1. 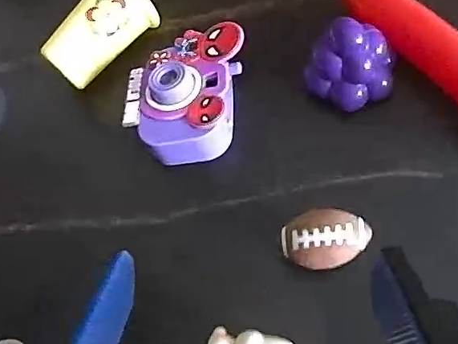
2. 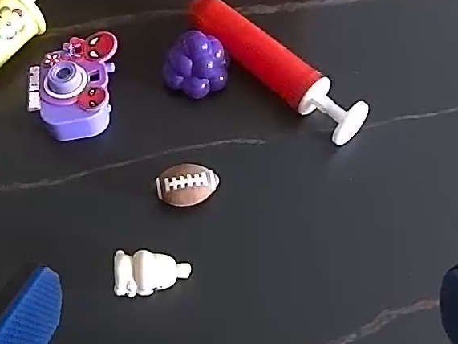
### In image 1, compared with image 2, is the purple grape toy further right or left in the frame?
Right.

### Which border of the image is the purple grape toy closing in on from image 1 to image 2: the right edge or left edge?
Left edge.

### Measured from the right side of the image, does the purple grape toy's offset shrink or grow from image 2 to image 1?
Shrink.

